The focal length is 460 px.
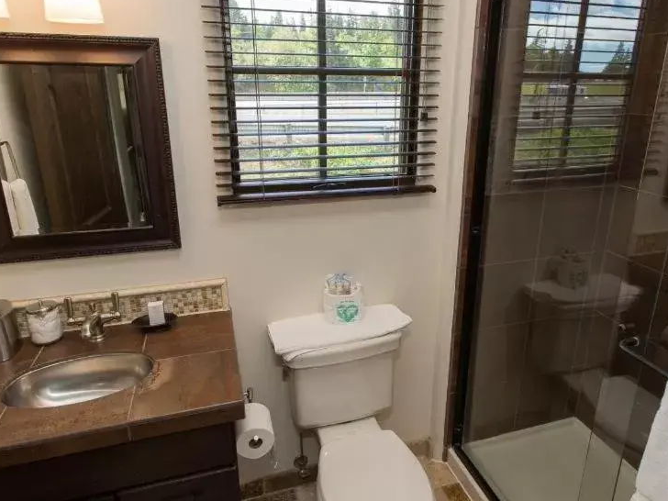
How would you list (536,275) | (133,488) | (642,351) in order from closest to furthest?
(133,488) → (642,351) → (536,275)

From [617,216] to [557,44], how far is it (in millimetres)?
726

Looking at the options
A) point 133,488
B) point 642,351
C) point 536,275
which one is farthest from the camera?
point 536,275

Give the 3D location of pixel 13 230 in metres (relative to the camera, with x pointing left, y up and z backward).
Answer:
(0.96, 0.06, -1.41)

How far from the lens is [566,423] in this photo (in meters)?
2.00

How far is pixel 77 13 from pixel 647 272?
6.48 feet

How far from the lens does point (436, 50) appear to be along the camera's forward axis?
155 centimetres

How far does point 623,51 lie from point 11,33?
1.98 meters

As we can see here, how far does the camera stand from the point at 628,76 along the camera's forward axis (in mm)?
1648

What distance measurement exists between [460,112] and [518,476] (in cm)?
150

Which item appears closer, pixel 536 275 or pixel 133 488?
pixel 133 488

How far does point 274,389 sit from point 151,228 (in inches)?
30.9

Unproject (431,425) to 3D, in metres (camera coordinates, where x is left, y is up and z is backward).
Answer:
(-0.46, -0.81, -2.12)

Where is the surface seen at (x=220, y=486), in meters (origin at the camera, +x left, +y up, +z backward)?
(0.30, -0.63, -1.25)

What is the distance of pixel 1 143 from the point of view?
1335 mm

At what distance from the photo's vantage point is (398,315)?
175cm

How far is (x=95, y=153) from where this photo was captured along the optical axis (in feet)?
4.60

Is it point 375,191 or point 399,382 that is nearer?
point 375,191

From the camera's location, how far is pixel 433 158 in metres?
1.68

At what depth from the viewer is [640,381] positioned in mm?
1482

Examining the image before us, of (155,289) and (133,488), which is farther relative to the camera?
(155,289)

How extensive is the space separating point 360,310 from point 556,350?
3.14ft

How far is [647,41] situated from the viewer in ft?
5.24
